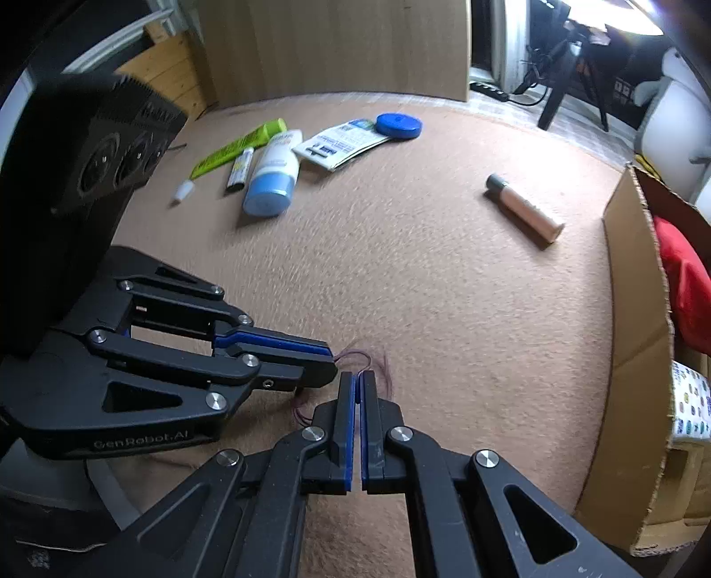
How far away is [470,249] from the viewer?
6.51 inches

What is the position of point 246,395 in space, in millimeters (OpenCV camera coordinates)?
(-39, 31, 89)

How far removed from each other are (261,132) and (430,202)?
229 mm

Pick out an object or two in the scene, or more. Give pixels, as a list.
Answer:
- cord (368, 357)

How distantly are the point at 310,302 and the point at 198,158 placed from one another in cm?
34.3

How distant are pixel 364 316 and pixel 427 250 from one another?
0.197 ft

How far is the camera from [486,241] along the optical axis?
16.6 cm

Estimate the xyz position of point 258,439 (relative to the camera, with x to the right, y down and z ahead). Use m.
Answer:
(-0.055, 0.074, 0.135)

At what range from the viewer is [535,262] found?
15.2 cm

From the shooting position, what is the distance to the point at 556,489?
0.301 feet

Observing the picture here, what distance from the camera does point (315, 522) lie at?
0.110 metres

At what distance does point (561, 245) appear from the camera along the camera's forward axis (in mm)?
154

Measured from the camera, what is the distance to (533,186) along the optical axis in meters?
0.183

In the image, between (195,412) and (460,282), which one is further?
(460,282)

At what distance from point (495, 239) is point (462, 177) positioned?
7.0 cm

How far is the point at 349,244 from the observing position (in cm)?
18.4

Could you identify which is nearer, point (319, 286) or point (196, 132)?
point (319, 286)

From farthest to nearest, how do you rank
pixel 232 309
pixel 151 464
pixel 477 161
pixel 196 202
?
pixel 196 202 > pixel 477 161 > pixel 151 464 > pixel 232 309
